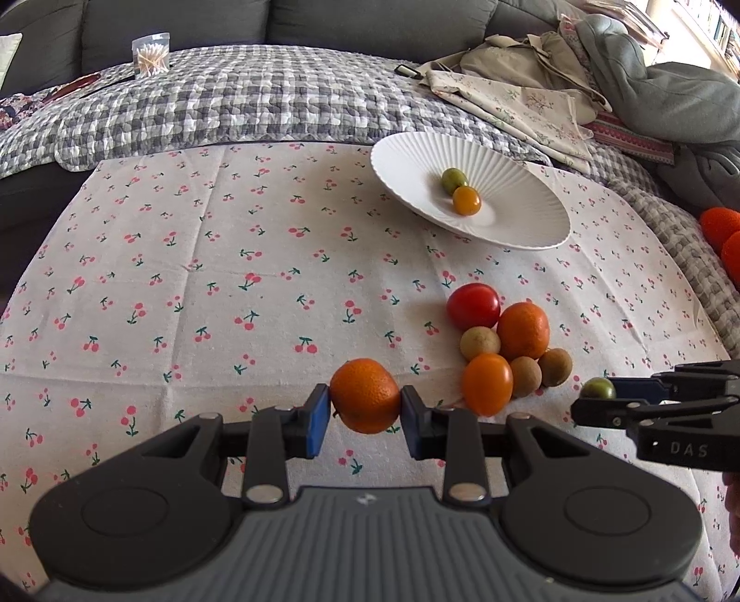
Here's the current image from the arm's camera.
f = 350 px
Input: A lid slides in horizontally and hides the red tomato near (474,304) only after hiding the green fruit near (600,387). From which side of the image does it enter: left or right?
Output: right
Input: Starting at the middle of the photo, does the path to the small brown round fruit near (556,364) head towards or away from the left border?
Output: away from
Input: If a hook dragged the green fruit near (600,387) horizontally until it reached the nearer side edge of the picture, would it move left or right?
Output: right
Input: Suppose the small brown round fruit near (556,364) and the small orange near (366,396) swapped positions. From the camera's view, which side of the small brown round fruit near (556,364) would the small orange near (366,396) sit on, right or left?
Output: right
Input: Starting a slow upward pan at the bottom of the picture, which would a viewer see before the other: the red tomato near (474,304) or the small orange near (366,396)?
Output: the small orange
